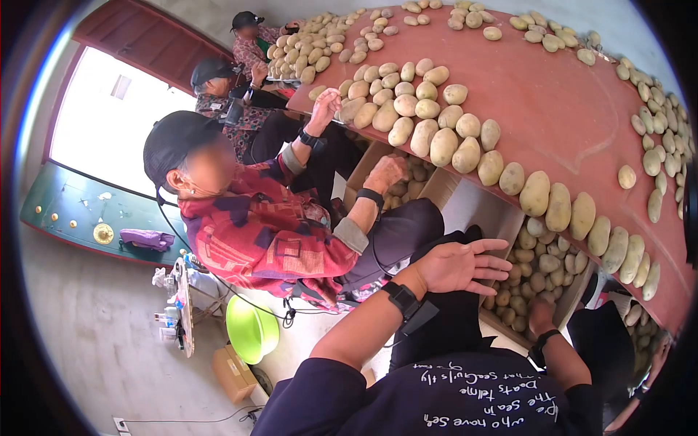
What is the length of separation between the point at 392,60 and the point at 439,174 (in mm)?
433

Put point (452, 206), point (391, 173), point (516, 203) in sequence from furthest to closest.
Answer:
point (452, 206) → point (391, 173) → point (516, 203)

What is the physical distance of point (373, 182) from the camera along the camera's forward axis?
53.4 cm

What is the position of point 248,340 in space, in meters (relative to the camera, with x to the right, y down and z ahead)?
(-0.723, 0.822, 1.132)

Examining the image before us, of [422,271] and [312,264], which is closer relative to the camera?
[422,271]

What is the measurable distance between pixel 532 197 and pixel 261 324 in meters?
1.26

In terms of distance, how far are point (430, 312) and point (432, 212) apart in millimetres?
252

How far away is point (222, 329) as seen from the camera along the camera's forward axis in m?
1.38

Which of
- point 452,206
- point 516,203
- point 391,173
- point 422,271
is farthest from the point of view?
point 452,206

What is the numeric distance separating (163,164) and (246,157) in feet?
2.26

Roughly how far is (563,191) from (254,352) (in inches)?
63.57

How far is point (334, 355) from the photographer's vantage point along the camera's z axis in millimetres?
295

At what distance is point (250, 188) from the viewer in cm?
53.8

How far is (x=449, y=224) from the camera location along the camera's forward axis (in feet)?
2.76

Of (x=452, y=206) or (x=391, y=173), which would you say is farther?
(x=452, y=206)

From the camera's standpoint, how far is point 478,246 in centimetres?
33.6

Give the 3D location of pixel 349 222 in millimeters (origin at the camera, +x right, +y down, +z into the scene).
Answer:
(-25, 21, 484)

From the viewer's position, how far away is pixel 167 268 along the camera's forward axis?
1298 millimetres

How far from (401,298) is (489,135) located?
381 mm

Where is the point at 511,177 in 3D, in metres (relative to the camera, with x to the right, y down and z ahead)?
(0.303, -0.071, 0.372)

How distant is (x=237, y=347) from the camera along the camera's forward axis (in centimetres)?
106.8

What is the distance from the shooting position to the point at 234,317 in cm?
120.4

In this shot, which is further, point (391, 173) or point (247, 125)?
point (247, 125)
